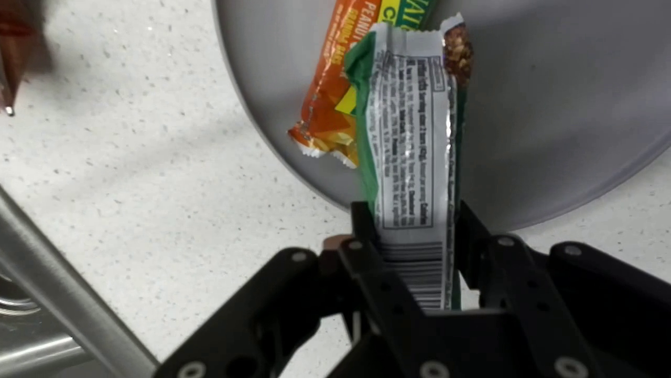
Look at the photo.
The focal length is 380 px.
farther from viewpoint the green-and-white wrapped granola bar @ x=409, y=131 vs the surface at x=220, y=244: the surface at x=220, y=244
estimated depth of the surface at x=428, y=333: 78 mm
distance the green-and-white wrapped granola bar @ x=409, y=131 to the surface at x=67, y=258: 253 mm
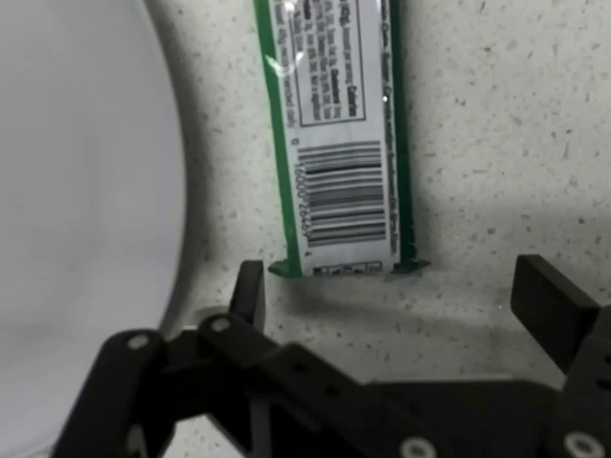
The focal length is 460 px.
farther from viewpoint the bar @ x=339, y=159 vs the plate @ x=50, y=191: the plate
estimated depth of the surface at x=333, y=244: 148 mm
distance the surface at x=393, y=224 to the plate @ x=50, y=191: 119 mm
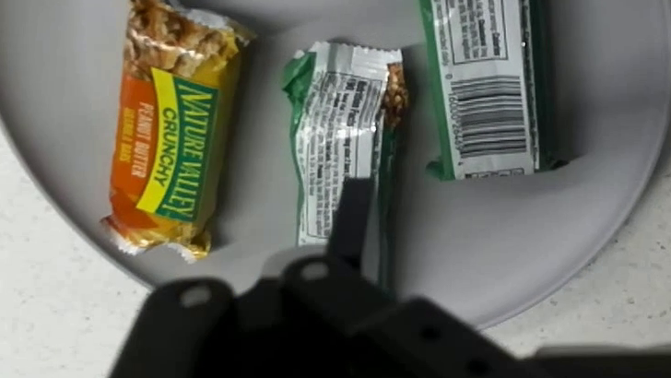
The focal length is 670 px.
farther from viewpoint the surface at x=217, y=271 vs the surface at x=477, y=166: the surface at x=217, y=271
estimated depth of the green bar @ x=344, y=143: 253 mm
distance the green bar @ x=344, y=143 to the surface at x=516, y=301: 113 mm
